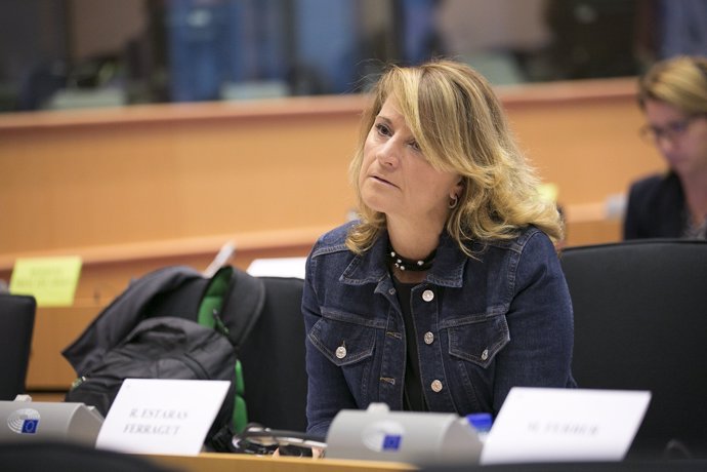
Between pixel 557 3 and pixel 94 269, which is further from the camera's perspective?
pixel 557 3

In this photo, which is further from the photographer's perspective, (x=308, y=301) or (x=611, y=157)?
(x=611, y=157)

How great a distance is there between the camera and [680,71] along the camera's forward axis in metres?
7.14

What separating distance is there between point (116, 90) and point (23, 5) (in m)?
0.64

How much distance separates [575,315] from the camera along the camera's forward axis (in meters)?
5.18

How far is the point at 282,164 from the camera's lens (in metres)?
10.7

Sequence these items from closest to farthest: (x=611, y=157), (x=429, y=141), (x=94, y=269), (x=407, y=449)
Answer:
1. (x=407, y=449)
2. (x=429, y=141)
3. (x=94, y=269)
4. (x=611, y=157)

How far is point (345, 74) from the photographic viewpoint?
11.9m

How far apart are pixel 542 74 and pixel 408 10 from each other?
2.92 ft

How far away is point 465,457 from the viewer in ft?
10.2

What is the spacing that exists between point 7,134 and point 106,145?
1.70ft

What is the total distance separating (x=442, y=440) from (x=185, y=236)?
24.5 feet

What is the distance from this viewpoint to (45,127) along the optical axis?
9867 millimetres

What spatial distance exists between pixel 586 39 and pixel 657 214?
5.48 m

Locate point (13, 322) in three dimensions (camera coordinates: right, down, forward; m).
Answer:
(-0.84, 0.21, 5.32)

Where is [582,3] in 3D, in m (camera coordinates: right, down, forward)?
(1.37, -1.39, 12.85)

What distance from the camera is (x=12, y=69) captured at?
10609 mm

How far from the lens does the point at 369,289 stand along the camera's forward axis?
464 cm

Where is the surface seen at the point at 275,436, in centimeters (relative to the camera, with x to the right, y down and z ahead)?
(-14, 37, 395)

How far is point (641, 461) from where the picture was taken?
8.49 feet

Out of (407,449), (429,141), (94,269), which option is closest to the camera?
(407,449)

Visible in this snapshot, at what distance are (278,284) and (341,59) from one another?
6.58m
